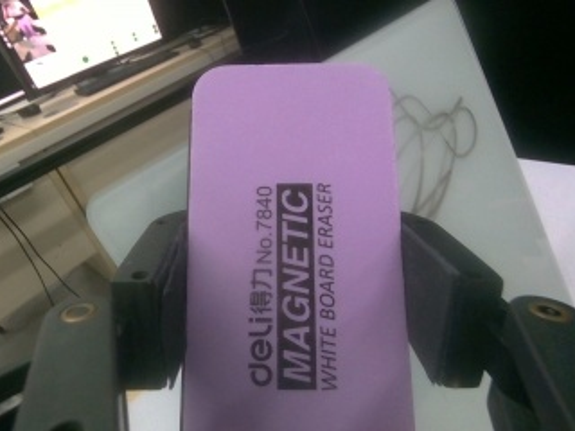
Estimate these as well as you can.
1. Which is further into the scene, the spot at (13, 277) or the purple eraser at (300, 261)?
The spot at (13, 277)
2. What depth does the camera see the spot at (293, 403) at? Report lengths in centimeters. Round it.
8 cm
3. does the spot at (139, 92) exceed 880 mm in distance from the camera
Yes
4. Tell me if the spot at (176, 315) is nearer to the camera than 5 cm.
No
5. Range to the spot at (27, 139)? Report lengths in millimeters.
1210 mm
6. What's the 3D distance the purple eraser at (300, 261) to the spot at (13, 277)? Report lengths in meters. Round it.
1.51 m
